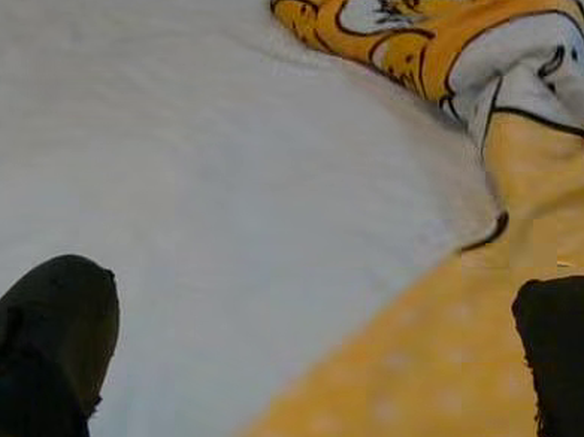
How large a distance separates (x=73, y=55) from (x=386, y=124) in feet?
1.31

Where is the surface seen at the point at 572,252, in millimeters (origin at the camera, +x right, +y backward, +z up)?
(129, -285, -16)

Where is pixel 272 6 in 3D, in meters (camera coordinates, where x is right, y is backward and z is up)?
(-0.024, -0.750, 0.256)

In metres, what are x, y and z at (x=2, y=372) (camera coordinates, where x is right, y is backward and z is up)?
(-0.032, -0.065, -0.017)

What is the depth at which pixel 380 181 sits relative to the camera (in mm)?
436

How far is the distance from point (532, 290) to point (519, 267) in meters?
0.20

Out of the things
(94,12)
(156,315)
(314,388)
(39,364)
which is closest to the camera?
(39,364)

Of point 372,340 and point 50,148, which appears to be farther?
point 50,148

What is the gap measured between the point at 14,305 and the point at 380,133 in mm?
433

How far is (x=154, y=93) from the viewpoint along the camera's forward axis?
23.52 inches

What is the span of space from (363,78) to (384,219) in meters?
0.23

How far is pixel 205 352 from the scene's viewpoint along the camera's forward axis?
1.038 feet

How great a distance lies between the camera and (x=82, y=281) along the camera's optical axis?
0.305 ft

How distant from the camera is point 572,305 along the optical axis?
90 mm

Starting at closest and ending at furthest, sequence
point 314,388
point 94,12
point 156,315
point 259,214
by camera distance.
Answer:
point 314,388, point 156,315, point 259,214, point 94,12

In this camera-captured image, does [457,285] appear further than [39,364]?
Yes

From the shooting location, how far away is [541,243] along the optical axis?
0.30 metres

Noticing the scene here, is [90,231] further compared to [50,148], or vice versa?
[50,148]

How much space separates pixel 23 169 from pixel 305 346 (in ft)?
0.99

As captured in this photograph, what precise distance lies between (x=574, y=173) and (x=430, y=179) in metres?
0.12

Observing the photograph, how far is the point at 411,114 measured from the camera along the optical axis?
1.691 feet

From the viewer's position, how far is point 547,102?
379 mm

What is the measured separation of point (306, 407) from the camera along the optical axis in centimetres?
26.2
